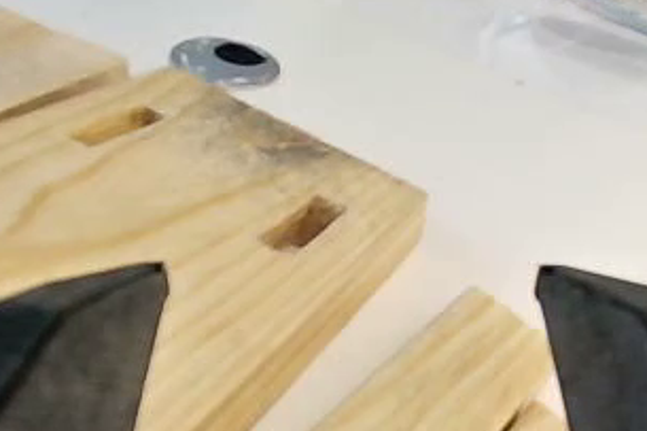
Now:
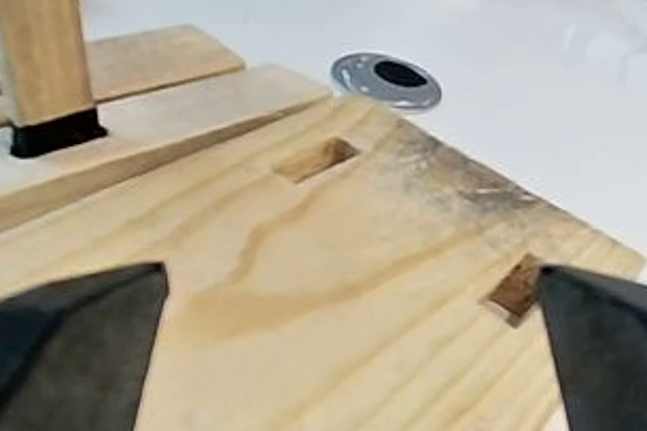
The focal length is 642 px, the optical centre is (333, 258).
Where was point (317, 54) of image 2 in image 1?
[156, 40]
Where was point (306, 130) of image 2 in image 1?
[112, 101]
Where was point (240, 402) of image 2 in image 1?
out of view
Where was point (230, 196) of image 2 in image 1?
[21, 160]
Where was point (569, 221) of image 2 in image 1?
[360, 166]
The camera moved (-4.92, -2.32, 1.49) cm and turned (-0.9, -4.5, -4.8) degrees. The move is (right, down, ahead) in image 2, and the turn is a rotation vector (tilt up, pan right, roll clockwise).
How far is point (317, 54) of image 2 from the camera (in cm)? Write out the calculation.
Match in image 1: (156, 40)
Lens distortion: small
With the camera's turn undone = (156, 40) rotated by (0.9, 4.5, 4.8) degrees = (227, 21)
Shift in x = 227 − 317 = -90 px
Pixels from centre = 227 − 333 = -106 px
Depth = (focal length × move right − pixels from centre × move ahead) / shift = (642 × (-4.92) − (-106) × 1.49) / (-90) = (-3158.64 − (-157.94)) / (-90) = -3000.7 / (-90) = 33.3 cm
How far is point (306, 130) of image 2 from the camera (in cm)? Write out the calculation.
Match in image 1: (112, 101)
Lens distortion: small
With the camera's turn undone = (112, 101) rotated by (0.9, 4.5, 4.8) degrees = (180, 78)
Shift in x = 180 − 306 = -126 px
Pixels from centre = 180 − 333 = -153 px
Depth = (focal length × move right − pixels from centre × move ahead) / shift = (642 × (-4.92) − (-153) × 1.49) / (-126) = (-3158.64 − (-227.97)) / (-126) = -2930.67 / (-126) = 23.3 cm
